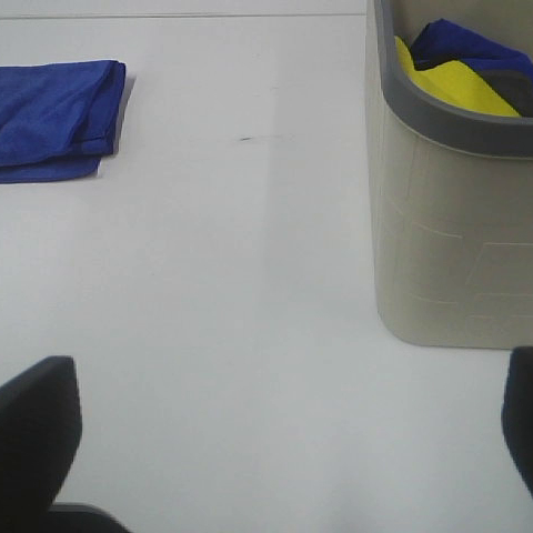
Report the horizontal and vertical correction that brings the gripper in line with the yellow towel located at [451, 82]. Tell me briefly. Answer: Shift 14.2 cm right and 3.5 cm up.
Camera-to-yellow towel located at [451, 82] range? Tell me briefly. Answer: Approximately 45.9 cm.
